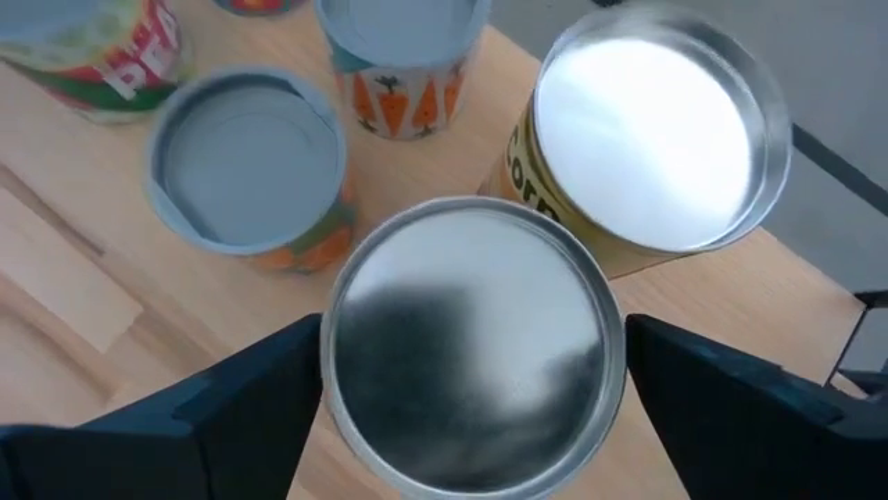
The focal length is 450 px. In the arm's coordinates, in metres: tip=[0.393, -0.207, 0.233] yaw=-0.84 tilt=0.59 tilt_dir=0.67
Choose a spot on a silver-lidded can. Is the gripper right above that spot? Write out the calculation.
Silver-lidded can: at (472, 327)
Where the gripper would land: (485, 328)
Gap right in the picture ≈ -0.004 m
Gap up in the picture ≈ 0.000 m
Picture right, in the arm's axes = (cos(yaw), sin(yaw)) = (cos(-0.84), sin(-0.84)) = (0.667, -0.745)
Picture up, in the arm's axes = (-sin(yaw), cos(yaw)) = (0.745, 0.667)
Move = gap right × picture right + gap up × picture up = -0.004 × (0.667, -0.745) + 0.000 × (0.745, 0.667) = (-0.003, 0.003) m
Target = tip + move = (0.393, -0.207) + (-0.003, 0.003) = (0.390, -0.204) m
Distance to move = √((-0.003)² + 0.003²) = 0.004 m
Lined up (within 0.02 m)? 0.004 < 0.02, so yes
